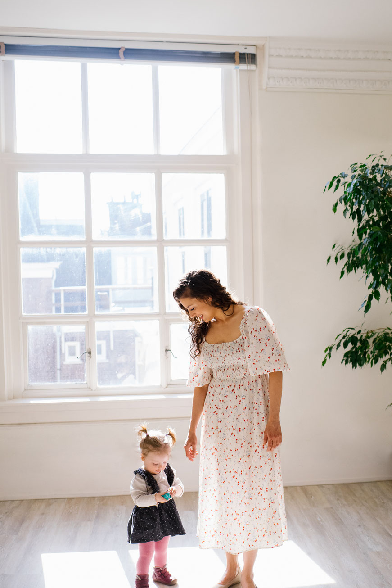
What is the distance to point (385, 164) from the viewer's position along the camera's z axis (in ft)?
11.5

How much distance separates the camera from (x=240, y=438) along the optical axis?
2.22 metres

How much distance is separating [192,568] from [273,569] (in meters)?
0.38

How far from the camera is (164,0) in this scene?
2.96 m

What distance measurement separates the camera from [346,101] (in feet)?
11.8

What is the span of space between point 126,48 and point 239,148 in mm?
910

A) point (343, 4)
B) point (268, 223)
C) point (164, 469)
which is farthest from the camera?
point (268, 223)

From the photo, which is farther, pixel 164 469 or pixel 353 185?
pixel 353 185

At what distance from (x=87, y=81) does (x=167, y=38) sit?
584mm

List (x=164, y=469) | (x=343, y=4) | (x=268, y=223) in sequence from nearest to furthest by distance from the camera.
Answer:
(x=164, y=469) < (x=343, y=4) < (x=268, y=223)

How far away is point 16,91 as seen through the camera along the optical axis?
357 cm

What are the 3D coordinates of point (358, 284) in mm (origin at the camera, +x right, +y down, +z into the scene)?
(1079, -64, 3623)

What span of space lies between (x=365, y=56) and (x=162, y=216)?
1637 mm

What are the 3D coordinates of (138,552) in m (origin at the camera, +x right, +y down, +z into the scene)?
(-0.28, 1.28, 2.68)

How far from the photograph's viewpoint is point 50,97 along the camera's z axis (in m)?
3.60

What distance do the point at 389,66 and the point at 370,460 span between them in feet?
8.43

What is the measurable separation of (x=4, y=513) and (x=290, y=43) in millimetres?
3318

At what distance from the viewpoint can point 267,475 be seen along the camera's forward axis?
7.25 feet

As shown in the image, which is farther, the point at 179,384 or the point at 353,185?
the point at 179,384

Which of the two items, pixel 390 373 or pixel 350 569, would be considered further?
pixel 390 373

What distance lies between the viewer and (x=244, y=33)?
3.39 m

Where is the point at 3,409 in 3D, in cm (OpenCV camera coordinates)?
(-119, 72, 342)

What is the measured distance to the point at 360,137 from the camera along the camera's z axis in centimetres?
361
